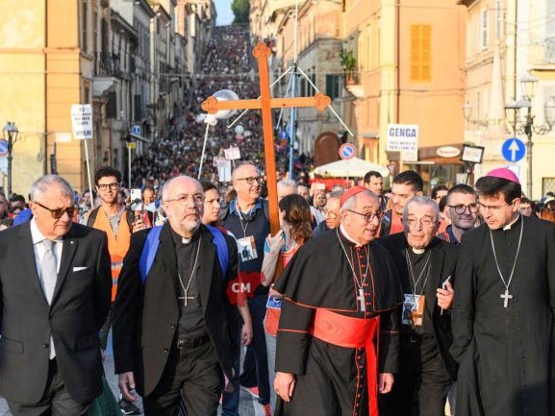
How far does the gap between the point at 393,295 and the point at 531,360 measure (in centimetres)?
89

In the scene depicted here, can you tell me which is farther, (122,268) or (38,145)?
(38,145)

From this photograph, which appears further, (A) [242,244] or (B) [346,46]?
(B) [346,46]

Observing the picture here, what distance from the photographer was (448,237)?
8.59 m

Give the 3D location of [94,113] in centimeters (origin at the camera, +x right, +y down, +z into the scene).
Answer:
(-765, -395, 4765)

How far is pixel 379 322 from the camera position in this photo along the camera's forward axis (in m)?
6.79

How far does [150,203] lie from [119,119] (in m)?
41.6

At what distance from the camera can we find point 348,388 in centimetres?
660

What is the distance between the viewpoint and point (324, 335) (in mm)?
6658

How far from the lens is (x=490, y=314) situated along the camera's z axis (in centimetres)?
681

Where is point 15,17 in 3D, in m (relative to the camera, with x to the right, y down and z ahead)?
(-9.37, -6.82, 40.82)

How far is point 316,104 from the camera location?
859 centimetres

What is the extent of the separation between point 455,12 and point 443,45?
1.42 m

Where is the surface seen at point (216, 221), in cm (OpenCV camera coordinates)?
(-48, 11, 893)

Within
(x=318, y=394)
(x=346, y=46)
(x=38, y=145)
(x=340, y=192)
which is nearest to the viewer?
(x=318, y=394)

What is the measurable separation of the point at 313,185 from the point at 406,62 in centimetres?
2819

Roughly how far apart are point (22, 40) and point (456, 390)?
36.1 meters

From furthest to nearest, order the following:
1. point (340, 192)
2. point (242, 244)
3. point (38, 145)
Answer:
point (38, 145), point (340, 192), point (242, 244)

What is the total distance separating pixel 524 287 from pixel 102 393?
2.58 metres

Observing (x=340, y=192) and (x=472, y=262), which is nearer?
(x=472, y=262)

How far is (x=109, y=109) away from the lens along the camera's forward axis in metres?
52.9

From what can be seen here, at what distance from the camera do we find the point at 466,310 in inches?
270

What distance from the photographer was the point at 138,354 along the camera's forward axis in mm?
6811
